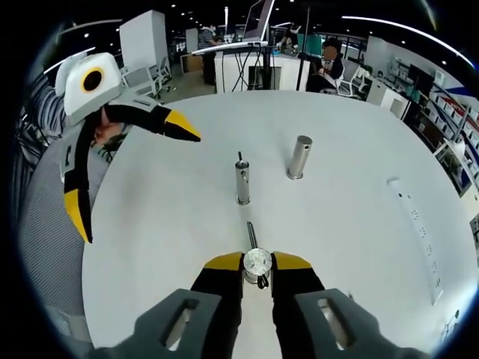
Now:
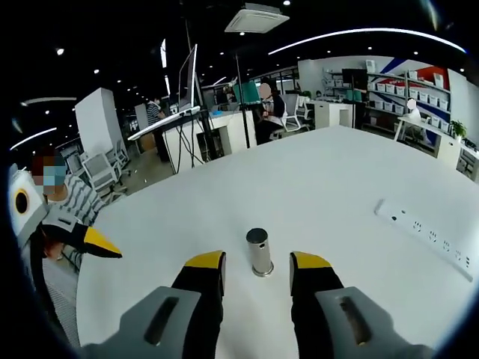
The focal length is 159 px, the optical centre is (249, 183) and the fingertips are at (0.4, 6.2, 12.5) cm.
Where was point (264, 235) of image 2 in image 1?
[309, 141]
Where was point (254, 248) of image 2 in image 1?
[299, 148]
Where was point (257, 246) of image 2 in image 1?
[302, 146]
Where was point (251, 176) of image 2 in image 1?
[300, 111]
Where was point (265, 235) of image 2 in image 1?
[310, 141]
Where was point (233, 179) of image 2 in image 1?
[284, 108]
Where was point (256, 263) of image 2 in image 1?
[292, 166]
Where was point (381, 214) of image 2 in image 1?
[392, 186]
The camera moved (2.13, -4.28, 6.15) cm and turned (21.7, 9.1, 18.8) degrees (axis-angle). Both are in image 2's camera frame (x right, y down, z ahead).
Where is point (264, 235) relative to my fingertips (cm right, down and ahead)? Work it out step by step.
In image 1: (309, 141)
Lens distortion: too large to triangulate
Estimated depth ~ 13.6 cm
Right of the camera ~ 1.4 cm
Down from the camera ~ 4.7 cm
Offset = (right, down, depth) - fingertips = (1.4, 4.7, 13.6) - (0.4, 6.2, 12.5) = (1.0, -1.5, 1.1) cm
Between the fingers? maybe
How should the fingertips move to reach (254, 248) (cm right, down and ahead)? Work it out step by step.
In image 1: (299, 148)
Lens distortion: too large to triangulate
Estimated depth ~ 13.5 cm
Right of the camera ~ 0.5 cm
Down from the camera ~ 5.9 cm
Offset = (right, down, depth) - fingertips = (0.5, 5.9, 13.5) - (0.4, 6.2, 12.5) = (0.1, -0.3, 1.0) cm
Between the fingers? maybe
